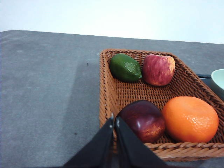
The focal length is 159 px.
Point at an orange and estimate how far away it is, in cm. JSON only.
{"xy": [190, 119], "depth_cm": 21.2}
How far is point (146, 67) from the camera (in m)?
0.352
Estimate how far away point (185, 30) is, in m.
0.727
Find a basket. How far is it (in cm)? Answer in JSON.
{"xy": [108, 94], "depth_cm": 24.4}
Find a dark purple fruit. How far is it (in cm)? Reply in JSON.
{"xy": [141, 120], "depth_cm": 19.9}
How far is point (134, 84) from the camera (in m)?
0.374
